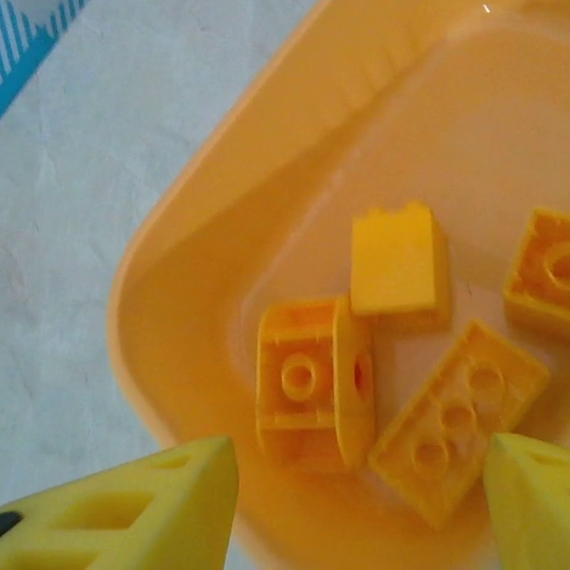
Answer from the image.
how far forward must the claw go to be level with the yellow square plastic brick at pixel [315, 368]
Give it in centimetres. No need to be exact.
Roughly 7 centimetres
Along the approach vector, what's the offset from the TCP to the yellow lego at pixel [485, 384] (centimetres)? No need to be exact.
Roughly 6 centimetres
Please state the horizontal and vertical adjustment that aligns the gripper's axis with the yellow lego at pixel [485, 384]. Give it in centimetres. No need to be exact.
Right by 4 centimetres and down by 3 centimetres
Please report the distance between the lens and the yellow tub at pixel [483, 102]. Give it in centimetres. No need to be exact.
Roughly 22 centimetres
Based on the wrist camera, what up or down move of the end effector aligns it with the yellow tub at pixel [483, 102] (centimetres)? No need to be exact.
Up by 5 centimetres
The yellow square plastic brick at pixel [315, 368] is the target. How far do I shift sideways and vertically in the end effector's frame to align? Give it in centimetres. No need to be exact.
Left by 1 centimetre, down by 3 centimetres
